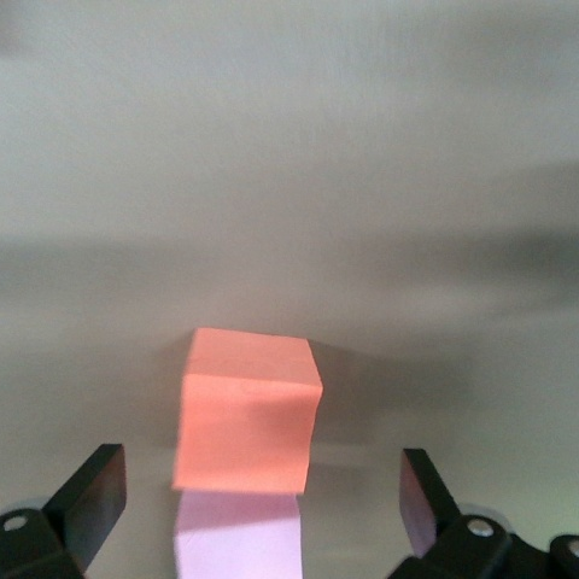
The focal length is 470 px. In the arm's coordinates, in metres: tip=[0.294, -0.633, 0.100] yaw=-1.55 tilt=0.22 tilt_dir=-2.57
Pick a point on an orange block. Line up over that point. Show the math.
Orange block: at (250, 385)
Where the gripper would land: (258, 410)
Offset right in the image ≈ -0.003 m
Offset up in the image ≈ 0.012 m
Image right, in the arm's axes = (cos(yaw), sin(yaw)) = (cos(-1.55), sin(-1.55)) = (0.021, -1.000)
Image up, in the arm's axes = (-sin(yaw), cos(yaw)) = (1.000, 0.021)
Move = offset right · image right + offset up · image up = -0.003 · (0.021, -1.000) + 0.012 · (1.000, 0.021) = (0.012, 0.003) m
Goal = tip + move = (0.294, -0.633) + (0.012, 0.003) = (0.306, -0.630) m
Distance to move = √(0.012² + 0.003²) = 0.012 m
Lined up before moving (within 0.02 m)? 0.012 < 0.02, so yes
